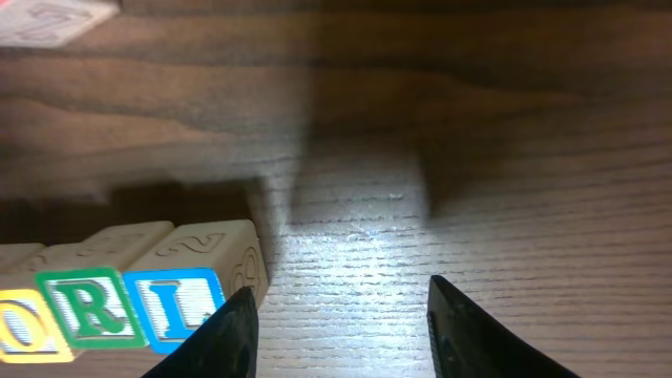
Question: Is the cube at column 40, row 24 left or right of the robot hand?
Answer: Confirmed: left.

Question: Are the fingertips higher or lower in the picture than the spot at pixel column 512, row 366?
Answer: In the picture, the fingertips appear higher than the spot at pixel column 512, row 366.

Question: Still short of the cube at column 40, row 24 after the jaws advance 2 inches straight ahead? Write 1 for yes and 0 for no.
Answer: 0

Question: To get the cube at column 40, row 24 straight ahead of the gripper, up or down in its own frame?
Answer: Shift up.

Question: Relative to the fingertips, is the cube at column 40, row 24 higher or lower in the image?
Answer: The cube at column 40, row 24 is higher in the image.

